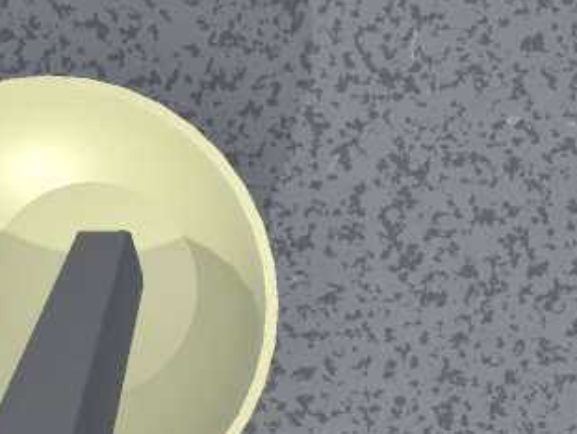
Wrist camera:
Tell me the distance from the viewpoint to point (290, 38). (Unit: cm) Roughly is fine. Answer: Point (290, 38) sits about 24 cm away.
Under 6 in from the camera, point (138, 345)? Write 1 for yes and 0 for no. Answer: 0
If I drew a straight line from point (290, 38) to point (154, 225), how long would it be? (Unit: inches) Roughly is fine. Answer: About 3 in, straight-line.
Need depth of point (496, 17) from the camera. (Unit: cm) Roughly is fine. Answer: About 23 cm from the camera.
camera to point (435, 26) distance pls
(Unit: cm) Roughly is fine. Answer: Estimated at 24 cm.
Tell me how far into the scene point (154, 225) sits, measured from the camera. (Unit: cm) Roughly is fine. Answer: Looks like 25 cm.
